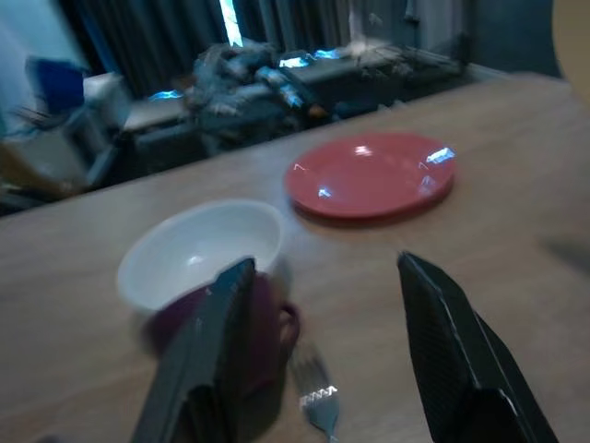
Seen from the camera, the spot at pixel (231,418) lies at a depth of 74 millimetres.
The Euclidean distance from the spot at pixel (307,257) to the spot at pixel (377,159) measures 207 millimetres.
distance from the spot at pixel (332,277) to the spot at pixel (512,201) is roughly 208 millimetres
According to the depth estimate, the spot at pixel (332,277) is 361 millimetres from the camera.
